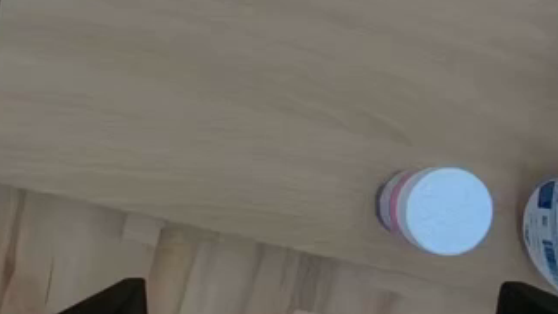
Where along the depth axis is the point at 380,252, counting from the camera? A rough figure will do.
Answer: 31 centimeters.
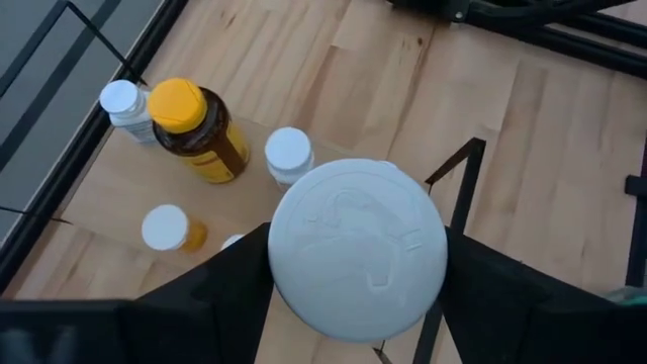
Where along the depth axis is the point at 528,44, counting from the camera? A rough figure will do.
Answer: 50 centimeters.
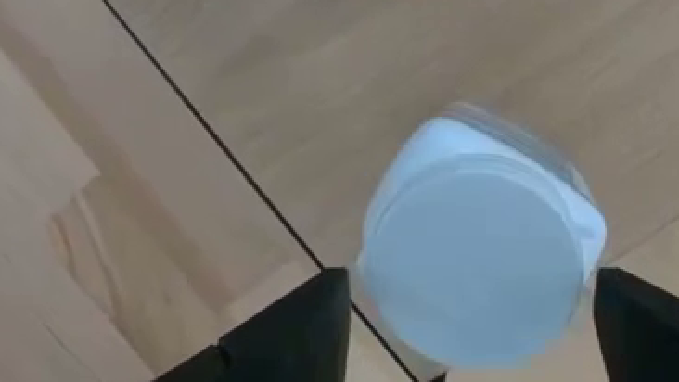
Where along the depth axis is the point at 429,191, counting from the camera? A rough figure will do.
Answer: 11 centimeters.
